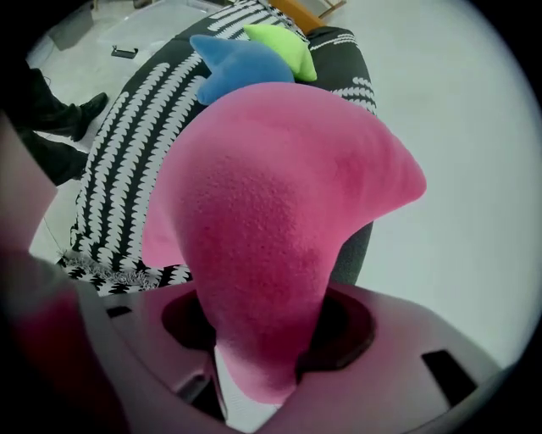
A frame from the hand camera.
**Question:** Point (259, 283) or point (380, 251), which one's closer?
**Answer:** point (259, 283)

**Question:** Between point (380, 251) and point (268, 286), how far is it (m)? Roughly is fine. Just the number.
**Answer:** 0.31

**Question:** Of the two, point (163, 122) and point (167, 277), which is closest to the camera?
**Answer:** point (163, 122)

